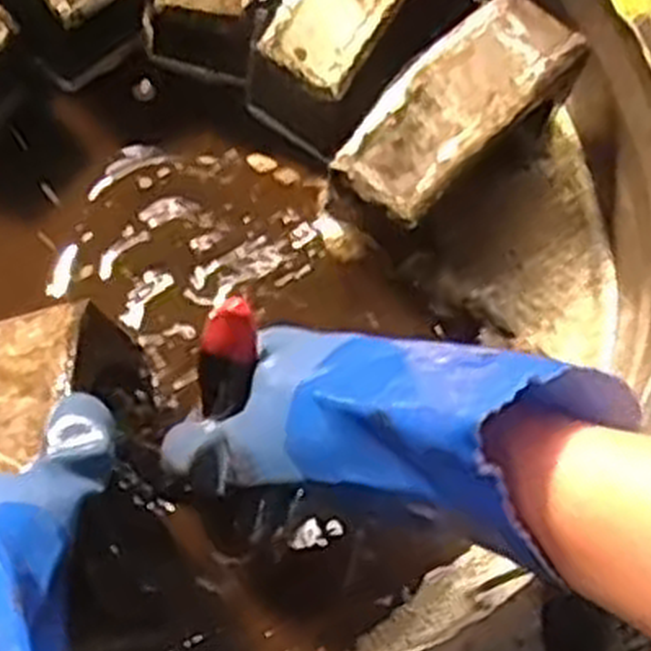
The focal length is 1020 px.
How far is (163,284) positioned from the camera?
1.995ft

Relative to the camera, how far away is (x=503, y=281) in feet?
2.146

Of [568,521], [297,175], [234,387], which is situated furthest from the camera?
[297,175]

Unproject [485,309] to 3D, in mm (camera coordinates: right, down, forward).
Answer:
(95, -8, 643)

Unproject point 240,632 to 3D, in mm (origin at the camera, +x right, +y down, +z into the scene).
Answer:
(-44, 162, 522)

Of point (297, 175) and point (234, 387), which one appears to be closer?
point (234, 387)

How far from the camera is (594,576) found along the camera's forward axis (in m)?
0.366

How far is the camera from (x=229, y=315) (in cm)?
46.3

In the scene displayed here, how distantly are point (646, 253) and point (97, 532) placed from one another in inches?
14.10

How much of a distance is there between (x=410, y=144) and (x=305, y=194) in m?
0.081

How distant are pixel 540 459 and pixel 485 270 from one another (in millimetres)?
281

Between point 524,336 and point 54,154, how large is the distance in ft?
1.011

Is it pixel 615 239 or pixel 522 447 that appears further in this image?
pixel 615 239

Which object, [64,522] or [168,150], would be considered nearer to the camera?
[64,522]

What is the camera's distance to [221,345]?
46.8 cm

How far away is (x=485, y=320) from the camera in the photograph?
2.103ft

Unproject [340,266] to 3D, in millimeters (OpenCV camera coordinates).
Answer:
(8, -34, 631)

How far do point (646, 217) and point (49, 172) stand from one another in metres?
0.356

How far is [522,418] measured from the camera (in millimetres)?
395

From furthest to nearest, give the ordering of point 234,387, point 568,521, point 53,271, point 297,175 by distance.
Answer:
1. point 297,175
2. point 53,271
3. point 234,387
4. point 568,521

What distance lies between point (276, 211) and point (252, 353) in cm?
19.3

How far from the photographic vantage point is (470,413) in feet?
1.144

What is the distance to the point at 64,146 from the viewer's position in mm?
639
